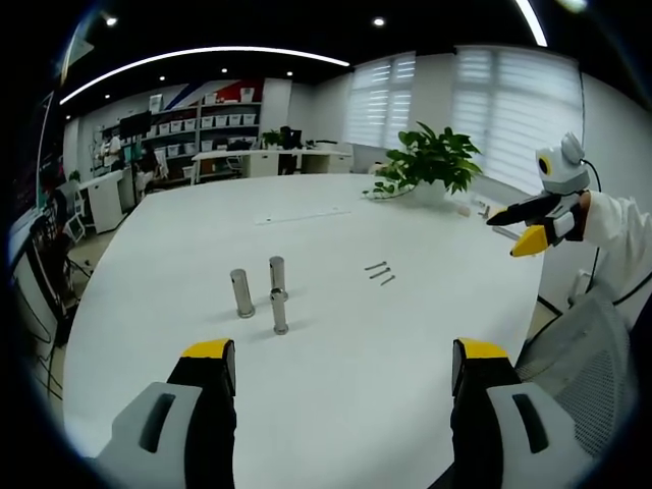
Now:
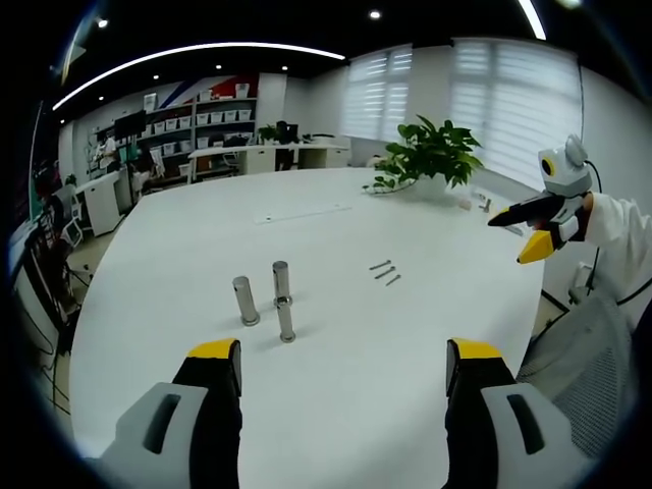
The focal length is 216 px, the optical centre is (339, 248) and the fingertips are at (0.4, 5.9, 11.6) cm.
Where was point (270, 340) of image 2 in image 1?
[264, 332]
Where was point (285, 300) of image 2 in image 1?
[279, 291]
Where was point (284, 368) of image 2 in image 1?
[277, 359]
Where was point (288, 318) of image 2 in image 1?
[282, 311]
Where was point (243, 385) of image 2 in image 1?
[237, 384]
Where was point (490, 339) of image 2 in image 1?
[492, 339]
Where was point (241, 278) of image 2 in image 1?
[239, 270]
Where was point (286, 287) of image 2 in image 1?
[282, 281]
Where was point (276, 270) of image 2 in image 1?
[272, 264]
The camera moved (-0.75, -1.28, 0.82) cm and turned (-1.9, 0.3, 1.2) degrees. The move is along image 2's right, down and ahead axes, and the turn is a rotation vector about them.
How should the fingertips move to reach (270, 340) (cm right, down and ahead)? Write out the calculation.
In image 1: (264, 332)
Lens distortion: too large to triangulate
Depth ≈ 23.0 cm
Right of the camera ≈ -8.2 cm
Down from the camera ≈ 10.9 cm
From the fingertips = (right, down, depth) - fingertips = (-8.2, 10.9, 23.0) - (0.4, 5.9, 11.6) = (-8.6, 5.0, 11.4) cm
Between the fingers? no
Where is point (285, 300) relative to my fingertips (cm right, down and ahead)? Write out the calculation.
In image 1: (279, 291)
Lens distortion: small
Corrected for the turn = (279, 291) rotated by (1.9, -0.3, -1.2) degrees = (279, 285)
Shift in y = 285 - 300 = -15 px
Pixels from centre = 285 - 248 = 37 px
Depth = (focal length · move down - pixels from centre · move ahead) / shift = (216 · (-1.28) - 37 · 0.82) / (-15) = (-276.48 - 30.34) / (-15) = -306.82 / (-15) = 20.5 cm
Right of the camera ≈ -5.3 cm
Down from the camera ≈ 5.1 cm
From the fingertips = (right, down, depth) - fingertips = (-5.3, 5.1, 20.5) - (0.4, 5.9, 11.6) = (-5.7, -0.8, 8.9) cm
Between the fingers? no
